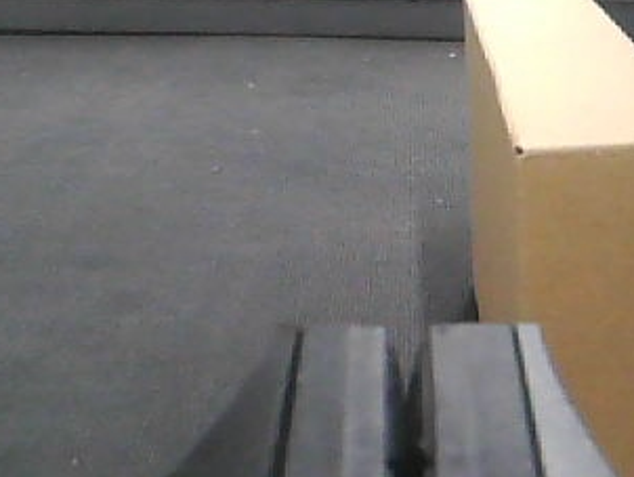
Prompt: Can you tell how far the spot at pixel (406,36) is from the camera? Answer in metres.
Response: 0.948 meters

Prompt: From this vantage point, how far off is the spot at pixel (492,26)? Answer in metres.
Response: 0.385 meters

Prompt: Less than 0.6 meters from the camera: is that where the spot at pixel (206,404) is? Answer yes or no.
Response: yes

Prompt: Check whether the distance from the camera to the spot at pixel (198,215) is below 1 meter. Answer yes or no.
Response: yes

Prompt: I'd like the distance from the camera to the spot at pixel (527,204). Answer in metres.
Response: 0.267 meters

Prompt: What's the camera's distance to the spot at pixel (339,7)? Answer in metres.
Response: 0.941 meters

